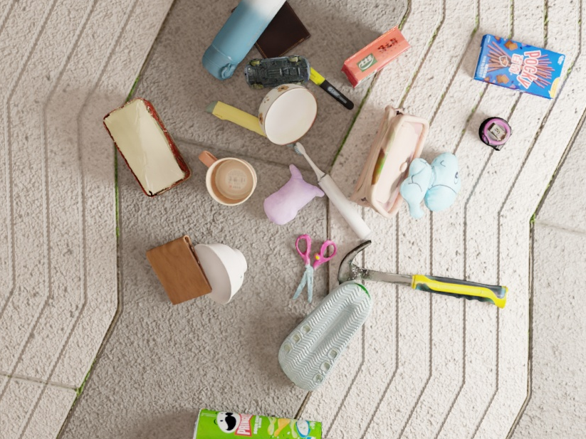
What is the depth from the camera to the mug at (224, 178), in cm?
116.4
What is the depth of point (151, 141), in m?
1.129
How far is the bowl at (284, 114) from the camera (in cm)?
117.5
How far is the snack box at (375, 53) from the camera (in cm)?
115.4
